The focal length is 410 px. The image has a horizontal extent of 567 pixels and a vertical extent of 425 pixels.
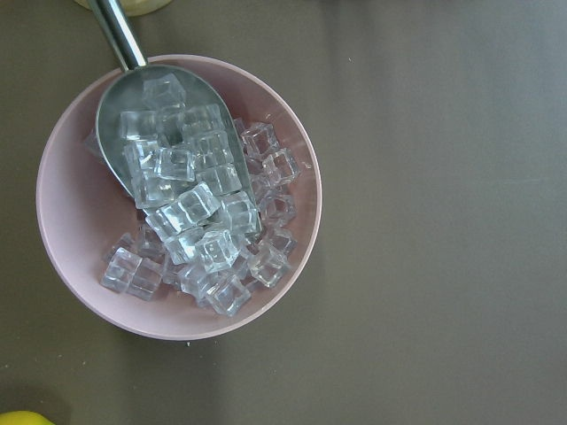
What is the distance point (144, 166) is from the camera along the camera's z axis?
0.966 feet

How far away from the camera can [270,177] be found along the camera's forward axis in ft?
1.080

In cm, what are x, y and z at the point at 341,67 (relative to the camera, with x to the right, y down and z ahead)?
(5.3, -13.4, 38.1)

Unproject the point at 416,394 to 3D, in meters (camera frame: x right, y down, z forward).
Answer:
(0.122, 0.170, 0.379)

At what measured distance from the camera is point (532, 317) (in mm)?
379

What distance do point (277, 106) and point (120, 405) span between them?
30.6 cm

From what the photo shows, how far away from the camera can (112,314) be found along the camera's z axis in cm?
28.9

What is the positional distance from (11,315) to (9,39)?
0.848 ft

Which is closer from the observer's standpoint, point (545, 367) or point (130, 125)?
point (130, 125)

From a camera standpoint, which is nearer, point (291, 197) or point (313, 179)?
point (313, 179)

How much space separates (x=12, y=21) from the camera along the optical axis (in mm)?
382

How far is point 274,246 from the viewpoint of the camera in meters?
0.312

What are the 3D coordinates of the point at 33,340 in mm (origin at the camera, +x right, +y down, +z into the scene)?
(-233, 120, 378)

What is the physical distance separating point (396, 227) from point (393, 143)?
7.8 centimetres

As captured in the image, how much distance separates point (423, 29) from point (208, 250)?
28.5cm

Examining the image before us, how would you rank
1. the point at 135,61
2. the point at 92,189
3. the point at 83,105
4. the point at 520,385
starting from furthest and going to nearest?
the point at 520,385 → the point at 92,189 → the point at 83,105 → the point at 135,61

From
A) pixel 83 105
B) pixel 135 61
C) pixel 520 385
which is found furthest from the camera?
pixel 520 385

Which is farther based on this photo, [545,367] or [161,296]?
[545,367]

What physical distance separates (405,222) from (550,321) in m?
0.164

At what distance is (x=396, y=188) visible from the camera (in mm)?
380

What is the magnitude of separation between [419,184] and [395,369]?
0.173 metres

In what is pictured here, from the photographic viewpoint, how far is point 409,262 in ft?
1.245

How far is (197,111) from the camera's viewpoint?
0.290 metres
